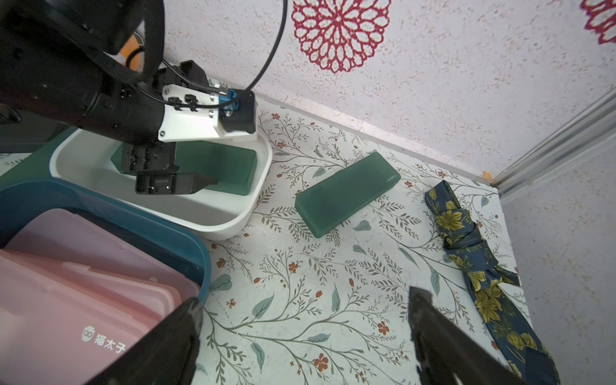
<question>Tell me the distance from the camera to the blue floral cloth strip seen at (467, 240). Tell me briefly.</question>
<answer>Roughly 32.9 centimeters.</answer>
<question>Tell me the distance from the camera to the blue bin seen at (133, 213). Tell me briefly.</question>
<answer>Roughly 23.8 centimeters.</answer>
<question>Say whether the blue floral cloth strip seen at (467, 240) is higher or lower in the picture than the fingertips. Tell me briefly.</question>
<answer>The blue floral cloth strip seen at (467, 240) is higher in the picture.</answer>
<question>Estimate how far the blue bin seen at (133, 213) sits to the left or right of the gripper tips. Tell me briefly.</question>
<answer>19.2 centimeters to the left, roughly.</answer>
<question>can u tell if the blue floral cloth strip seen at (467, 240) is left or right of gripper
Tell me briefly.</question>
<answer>That's right.</answer>
